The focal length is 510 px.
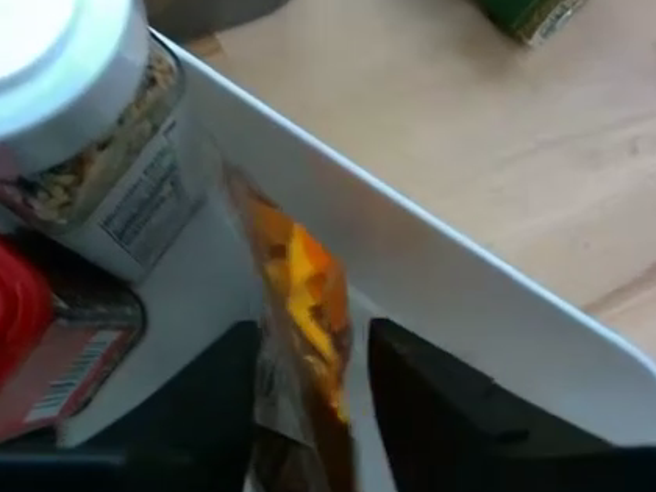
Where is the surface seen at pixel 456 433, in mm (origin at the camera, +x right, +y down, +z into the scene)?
(17, 25, 68)

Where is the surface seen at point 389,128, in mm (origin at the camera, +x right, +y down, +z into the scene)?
(22, -42, 187)

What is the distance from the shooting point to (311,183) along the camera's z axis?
113mm

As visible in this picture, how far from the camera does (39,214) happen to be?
8.5 centimetres

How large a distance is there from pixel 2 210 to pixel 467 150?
152 mm

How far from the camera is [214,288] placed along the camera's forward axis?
0.170 meters

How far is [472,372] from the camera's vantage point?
0.082 meters

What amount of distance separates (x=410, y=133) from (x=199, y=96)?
10.2cm

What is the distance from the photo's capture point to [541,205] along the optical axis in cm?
18.9

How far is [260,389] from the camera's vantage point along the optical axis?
3.64 inches

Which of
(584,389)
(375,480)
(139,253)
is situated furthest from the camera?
(375,480)

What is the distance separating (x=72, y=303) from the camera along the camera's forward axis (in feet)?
0.324

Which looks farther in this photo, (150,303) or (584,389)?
(150,303)

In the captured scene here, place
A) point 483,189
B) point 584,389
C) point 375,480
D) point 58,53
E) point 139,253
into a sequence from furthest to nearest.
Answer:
point 483,189 > point 375,480 > point 139,253 > point 584,389 > point 58,53

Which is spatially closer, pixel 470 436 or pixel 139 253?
pixel 470 436

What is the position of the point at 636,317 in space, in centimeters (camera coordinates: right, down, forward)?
(10.5, 2.5, 18.7)

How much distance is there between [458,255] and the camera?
0.334ft

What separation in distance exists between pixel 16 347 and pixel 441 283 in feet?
0.296

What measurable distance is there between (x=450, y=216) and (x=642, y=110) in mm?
84

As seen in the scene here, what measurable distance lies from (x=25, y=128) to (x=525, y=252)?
0.165 metres

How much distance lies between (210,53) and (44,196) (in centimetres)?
11.9

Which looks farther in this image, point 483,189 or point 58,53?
point 483,189

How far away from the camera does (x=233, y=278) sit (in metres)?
0.171
